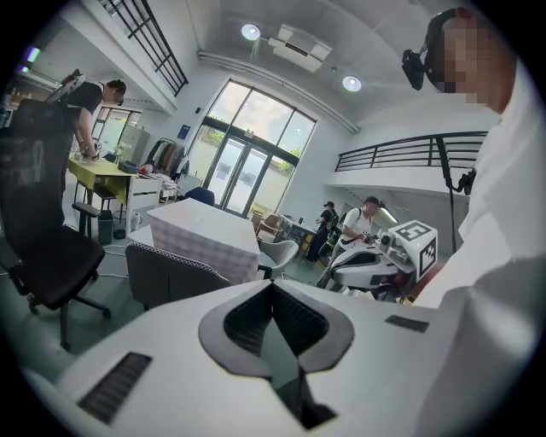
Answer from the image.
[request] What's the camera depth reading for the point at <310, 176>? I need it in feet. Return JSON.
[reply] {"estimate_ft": 13.9}
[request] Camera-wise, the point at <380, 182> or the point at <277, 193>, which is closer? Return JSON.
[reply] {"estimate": "point at <380, 182>"}
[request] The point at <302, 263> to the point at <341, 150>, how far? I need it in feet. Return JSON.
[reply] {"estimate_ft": 14.0}
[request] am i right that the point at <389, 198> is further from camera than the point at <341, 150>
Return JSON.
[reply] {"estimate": false}
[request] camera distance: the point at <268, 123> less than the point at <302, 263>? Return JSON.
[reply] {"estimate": false}
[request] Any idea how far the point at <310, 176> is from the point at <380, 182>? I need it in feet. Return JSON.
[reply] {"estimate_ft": 7.4}
